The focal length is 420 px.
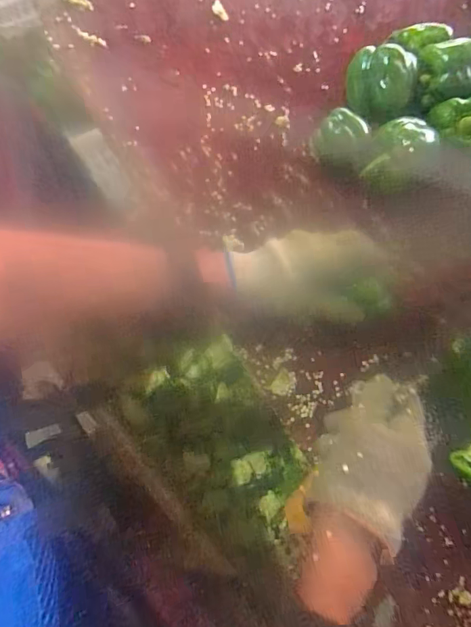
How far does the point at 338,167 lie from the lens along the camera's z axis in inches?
18.53

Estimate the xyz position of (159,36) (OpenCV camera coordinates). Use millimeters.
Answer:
(-89, -325, 495)

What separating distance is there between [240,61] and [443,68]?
0.22 m

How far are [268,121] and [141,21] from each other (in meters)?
0.19

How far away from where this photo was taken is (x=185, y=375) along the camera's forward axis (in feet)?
1.99

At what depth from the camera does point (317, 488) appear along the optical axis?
293mm

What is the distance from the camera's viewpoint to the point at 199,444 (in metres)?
0.58

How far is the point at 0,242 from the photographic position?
12.19 inches

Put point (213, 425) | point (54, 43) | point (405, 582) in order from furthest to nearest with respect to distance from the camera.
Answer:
point (213, 425) > point (54, 43) > point (405, 582)

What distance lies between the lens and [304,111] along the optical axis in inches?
19.26

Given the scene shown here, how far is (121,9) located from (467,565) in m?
0.72

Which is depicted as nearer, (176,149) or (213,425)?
(176,149)

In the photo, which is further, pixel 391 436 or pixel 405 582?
pixel 405 582

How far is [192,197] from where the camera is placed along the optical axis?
0.47m

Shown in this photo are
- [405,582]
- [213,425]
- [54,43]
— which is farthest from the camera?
[213,425]

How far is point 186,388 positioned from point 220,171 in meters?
0.30

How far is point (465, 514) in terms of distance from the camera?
0.45 metres

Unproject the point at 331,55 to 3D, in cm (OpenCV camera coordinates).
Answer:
(11.5, -31.1, 50.9)

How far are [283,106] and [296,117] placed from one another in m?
0.02

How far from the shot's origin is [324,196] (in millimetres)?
478

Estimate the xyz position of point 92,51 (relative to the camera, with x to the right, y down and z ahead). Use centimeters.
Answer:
(-16.3, -29.9, 48.3)

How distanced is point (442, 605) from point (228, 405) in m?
0.35

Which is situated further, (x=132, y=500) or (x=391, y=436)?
(x=132, y=500)
